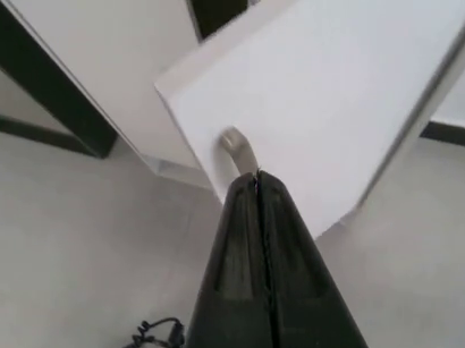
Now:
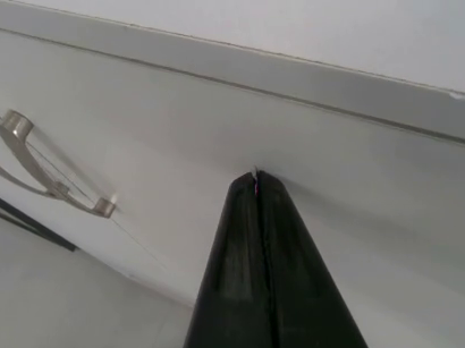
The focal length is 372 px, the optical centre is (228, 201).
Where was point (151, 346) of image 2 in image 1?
[185, 226]
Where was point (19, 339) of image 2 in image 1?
[67, 237]
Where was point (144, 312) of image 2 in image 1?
[175, 200]
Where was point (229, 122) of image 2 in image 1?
out of view
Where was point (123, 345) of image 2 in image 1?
[160, 229]
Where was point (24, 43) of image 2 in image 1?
out of view
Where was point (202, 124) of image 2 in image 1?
out of view
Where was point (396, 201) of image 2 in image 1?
out of view
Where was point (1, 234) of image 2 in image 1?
[32, 152]
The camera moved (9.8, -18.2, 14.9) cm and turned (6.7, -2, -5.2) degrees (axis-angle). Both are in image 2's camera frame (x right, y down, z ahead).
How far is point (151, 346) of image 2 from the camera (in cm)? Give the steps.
Same point in image 1: (185, 226)
Lens distortion: small
Without the rotation = (185, 226) rotated by (-6.7, 2, 5.2) degrees = (193, 267)
Parallax in y = 267 - 346 = -79 px
Pixels from centre = 267 - 201 = 66 px
Depth = (focal length * move down - pixels from centre * move ahead) / parallax = (372 * (-18.2) - 66 * 14.9) / (-79) = (-6770.4 - 983.4) / (-79) = -7753.8 / (-79) = 98.1 cm
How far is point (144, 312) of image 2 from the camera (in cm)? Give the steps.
Same point in image 1: (175, 200)
Lens distortion: small
Without the rotation = (175, 200) rotated by (-6.7, 2, 5.2) degrees = (186, 239)
Parallax in y = 239 - 312 = -73 px
Pixels from centre = 239 - 201 = 38 px
Depth = (focal length * move down - pixels from centre * move ahead) / parallax = (372 * (-18.2) - 38 * 14.9) / (-73) = (-6770.4 - 566.2) / (-73) = -7336.6 / (-73) = 100.5 cm
